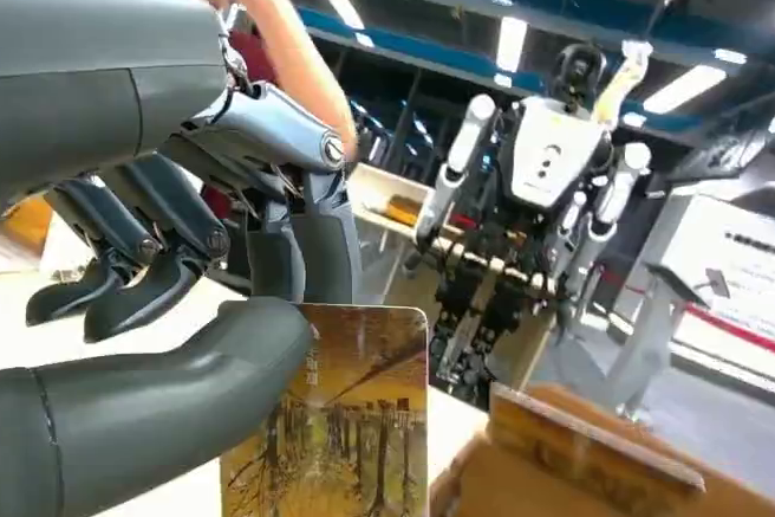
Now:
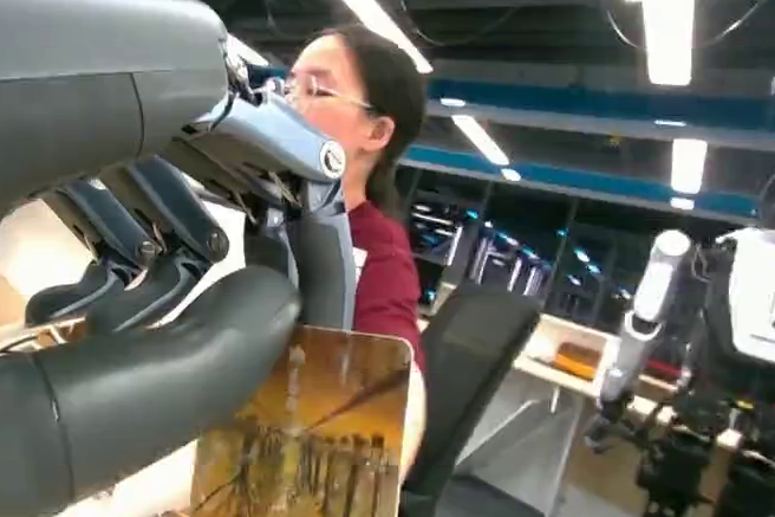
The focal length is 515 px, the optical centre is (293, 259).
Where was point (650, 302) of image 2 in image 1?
[460, 157]
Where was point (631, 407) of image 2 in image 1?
[436, 243]
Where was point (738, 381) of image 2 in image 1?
[511, 218]
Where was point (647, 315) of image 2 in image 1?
[457, 167]
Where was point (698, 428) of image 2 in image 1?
[480, 253]
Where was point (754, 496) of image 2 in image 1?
[507, 301]
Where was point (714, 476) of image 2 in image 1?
[484, 291]
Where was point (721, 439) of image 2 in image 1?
[493, 263]
